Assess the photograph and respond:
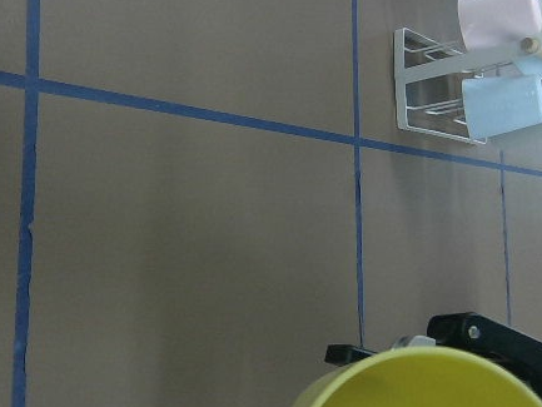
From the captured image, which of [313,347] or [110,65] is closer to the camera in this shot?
[110,65]

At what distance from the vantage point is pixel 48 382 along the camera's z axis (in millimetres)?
413

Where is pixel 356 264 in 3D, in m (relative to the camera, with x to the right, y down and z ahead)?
(0.098, 0.070, 0.681)

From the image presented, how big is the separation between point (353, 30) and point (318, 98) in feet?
0.385

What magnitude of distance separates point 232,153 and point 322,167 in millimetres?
134

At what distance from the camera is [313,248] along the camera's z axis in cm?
62.9

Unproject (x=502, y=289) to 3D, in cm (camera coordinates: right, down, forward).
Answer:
(37.0, 13.8, 95.6)

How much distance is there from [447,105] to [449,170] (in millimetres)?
122

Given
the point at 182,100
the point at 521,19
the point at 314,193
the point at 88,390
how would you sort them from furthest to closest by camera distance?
the point at 521,19
the point at 314,193
the point at 182,100
the point at 88,390

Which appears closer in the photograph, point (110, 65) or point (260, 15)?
point (110, 65)

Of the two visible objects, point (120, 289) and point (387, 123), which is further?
point (387, 123)

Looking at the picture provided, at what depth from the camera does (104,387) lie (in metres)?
0.445

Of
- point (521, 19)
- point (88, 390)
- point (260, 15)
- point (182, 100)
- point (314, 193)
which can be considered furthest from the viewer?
point (521, 19)

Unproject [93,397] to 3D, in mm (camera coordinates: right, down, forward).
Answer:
(-133, 145, 438)

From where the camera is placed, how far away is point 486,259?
922 millimetres

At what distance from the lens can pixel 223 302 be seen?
53.4 cm

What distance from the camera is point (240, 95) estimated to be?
0.561 m

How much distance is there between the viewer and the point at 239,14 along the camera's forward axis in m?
0.564

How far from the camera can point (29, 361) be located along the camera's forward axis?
40.4 cm

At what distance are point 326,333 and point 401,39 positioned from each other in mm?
391

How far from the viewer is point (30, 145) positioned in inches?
16.13

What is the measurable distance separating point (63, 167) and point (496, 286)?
2.432ft

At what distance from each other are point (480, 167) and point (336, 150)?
1.196 feet
